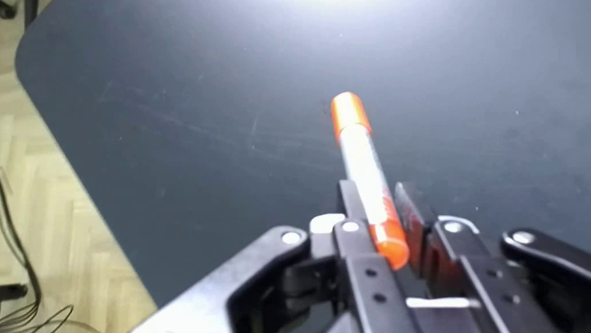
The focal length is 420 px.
| marker in view | yes |
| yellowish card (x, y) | not visible |
| the surface at <246, 68> depth (from camera) (centimeters) | 46.5 |
| the surface at <460, 269> to the surface at <246, 8> dist (centimeters) | 43.8 |
